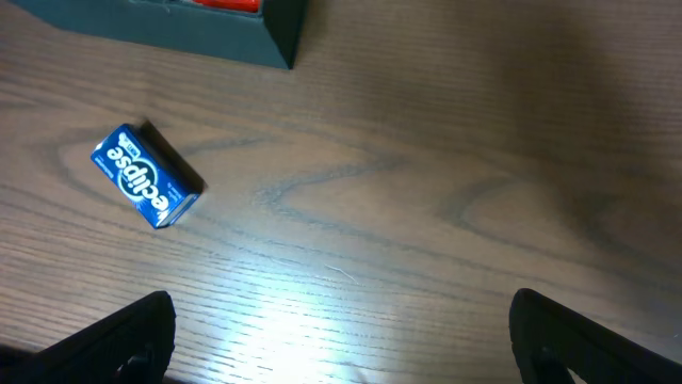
From the camera, how far is point (519, 74)? No need to be exact.
Maybe 261 mm.
What distance separates point (519, 74) from point (198, 18)? No need to be exact.
I'd say 230 mm.
i need the depth for point (194, 255)
No need to be exact.
Close to 271 mm.
Range to point (418, 41)? No need to be exact.
Approximately 267 mm.
If you measured from the camera, would point (198, 18) or point (296, 354) be closer?
It's point (198, 18).
What's the camera's distance to point (245, 299)? No need to be exact.
It's about 267 mm away.
